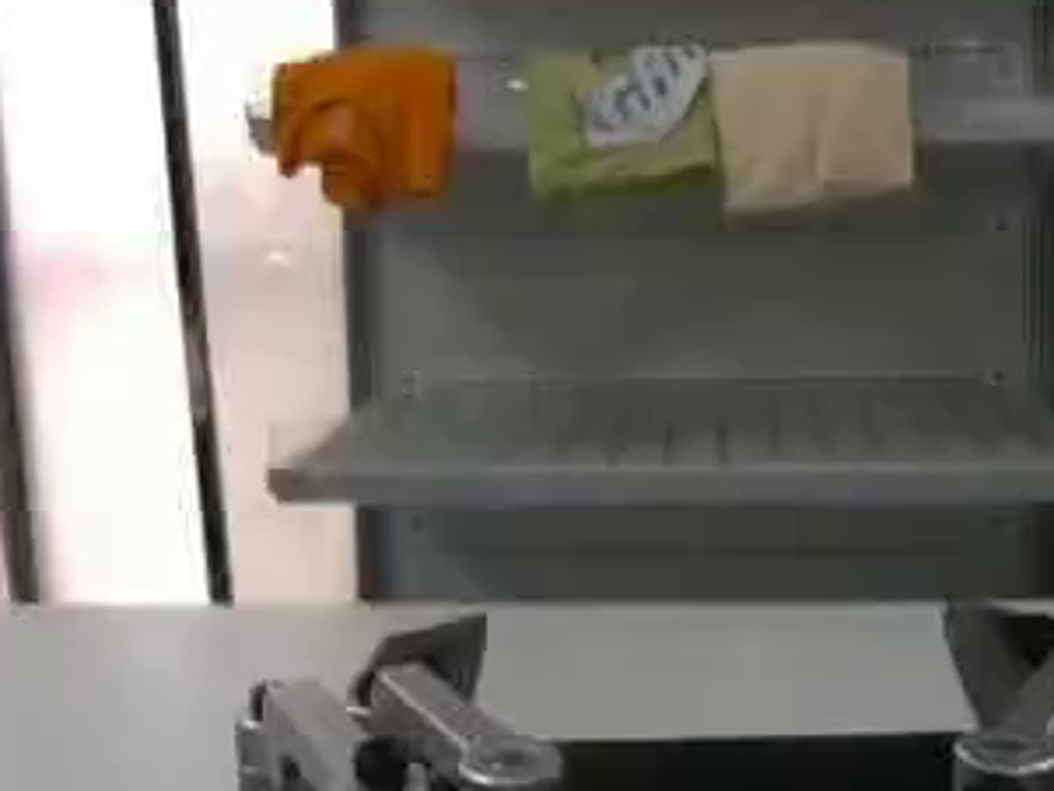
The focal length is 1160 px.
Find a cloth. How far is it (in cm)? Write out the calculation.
Position in the image: (810, 99)
Opposite edges: (720, 133), (912, 118)
Span in the image = sqrt((912 - 720)^2 + (133 - 118)^2) = 193 px
Physical span: about 19.0 cm
Depth = focal length * physical span / span in the image = 1160 * 19.0 / 193 = 114.2 cm
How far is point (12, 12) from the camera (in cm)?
178.0
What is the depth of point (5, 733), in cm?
54.4
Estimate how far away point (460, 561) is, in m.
1.609
